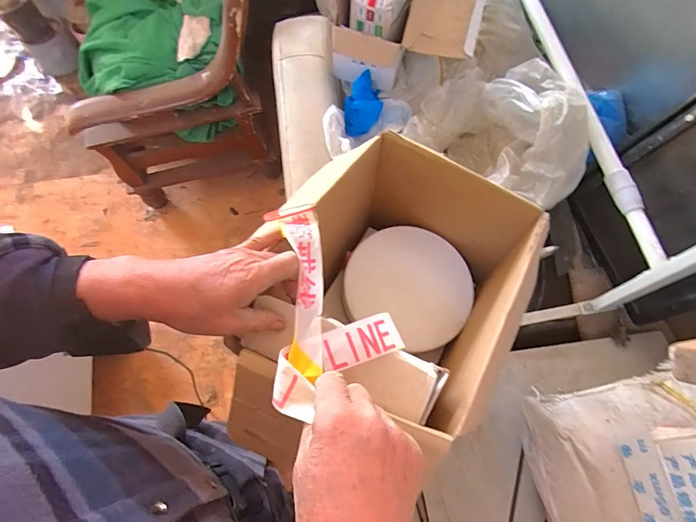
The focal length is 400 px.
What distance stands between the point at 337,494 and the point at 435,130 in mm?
758

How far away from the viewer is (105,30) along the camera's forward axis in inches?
49.93

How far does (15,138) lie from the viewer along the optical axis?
5.843 ft

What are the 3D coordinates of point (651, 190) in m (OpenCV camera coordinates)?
(0.561, -0.131, 0.739)

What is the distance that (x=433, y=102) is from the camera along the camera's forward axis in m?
0.864

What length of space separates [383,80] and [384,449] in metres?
0.877

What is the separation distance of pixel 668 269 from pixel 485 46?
24.90 inches

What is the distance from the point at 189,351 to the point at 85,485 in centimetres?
126.5

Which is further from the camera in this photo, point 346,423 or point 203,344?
point 203,344

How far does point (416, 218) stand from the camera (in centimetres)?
63.7

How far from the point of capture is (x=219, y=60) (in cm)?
116.2

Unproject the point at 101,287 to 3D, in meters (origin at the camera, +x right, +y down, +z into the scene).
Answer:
(-0.203, 0.022, 0.330)

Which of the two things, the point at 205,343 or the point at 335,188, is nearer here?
the point at 335,188

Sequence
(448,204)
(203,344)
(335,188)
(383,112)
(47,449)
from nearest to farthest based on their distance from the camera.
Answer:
(47,449) < (335,188) < (448,204) < (383,112) < (203,344)

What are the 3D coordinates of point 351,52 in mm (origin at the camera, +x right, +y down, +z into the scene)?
(8, -463, 885)

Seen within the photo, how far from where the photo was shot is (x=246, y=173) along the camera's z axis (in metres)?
1.600

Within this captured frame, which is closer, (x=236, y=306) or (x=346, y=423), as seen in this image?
(x=346, y=423)

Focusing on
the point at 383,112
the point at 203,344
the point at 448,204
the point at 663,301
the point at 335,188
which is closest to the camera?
the point at 335,188

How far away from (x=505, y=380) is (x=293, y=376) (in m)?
0.563

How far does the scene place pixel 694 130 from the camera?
659 millimetres

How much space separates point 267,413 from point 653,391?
616 mm

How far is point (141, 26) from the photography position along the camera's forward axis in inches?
49.26

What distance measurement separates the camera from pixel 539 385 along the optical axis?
738 millimetres
